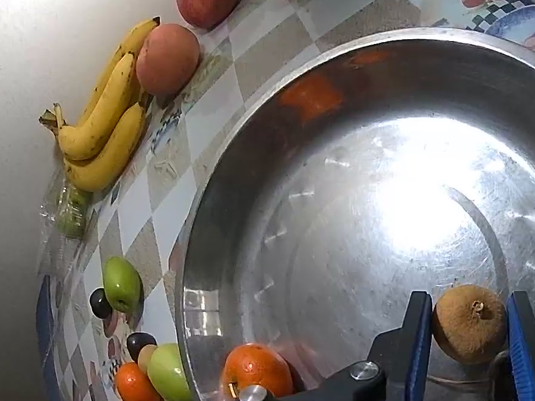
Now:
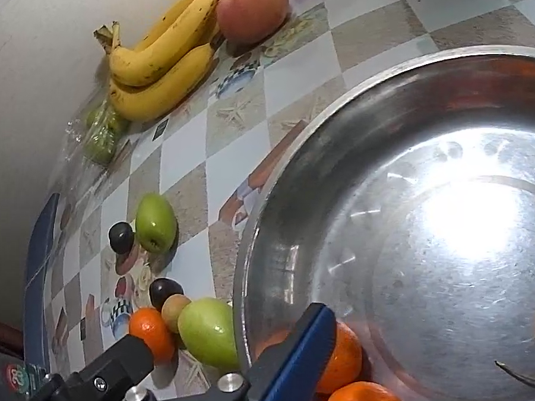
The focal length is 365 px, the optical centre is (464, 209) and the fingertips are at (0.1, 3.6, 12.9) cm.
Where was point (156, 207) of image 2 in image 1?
[118, 268]
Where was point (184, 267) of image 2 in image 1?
[152, 318]
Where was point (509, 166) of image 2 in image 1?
[397, 158]
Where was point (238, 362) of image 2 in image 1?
[198, 398]
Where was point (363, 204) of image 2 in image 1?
[272, 228]
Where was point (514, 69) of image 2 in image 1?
[383, 58]
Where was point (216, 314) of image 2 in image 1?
[173, 358]
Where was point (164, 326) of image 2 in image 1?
[143, 376]
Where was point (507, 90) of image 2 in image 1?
[383, 80]
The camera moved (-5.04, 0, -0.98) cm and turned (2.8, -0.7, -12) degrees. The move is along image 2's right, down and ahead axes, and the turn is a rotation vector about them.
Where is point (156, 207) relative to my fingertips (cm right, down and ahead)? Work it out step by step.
Same point in image 1: (118, 268)
Lens distortion: too large to triangulate
Estimated depth ≈ 19.8 cm
Right of the camera ≈ -22.8 cm
Down from the camera ≈ -0.2 cm
Offset = (right, down, depth) - fingertips = (-22.8, -0.2, 19.8) - (0.1, 3.6, 12.9) = (-22.9, -3.8, 6.9) cm
Between the fingers? no
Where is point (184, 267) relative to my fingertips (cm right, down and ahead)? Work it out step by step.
Same point in image 1: (152, 318)
Lens distortion: too large to triangulate
Estimated depth ≈ 20.6 cm
Right of the camera ≈ -20.5 cm
Down from the camera ≈ 4.3 cm
Offset = (right, down, depth) - fingertips = (-20.5, 4.3, 20.6) - (0.1, 3.6, 12.9) = (-20.6, 0.7, 7.7) cm
Between the fingers? no
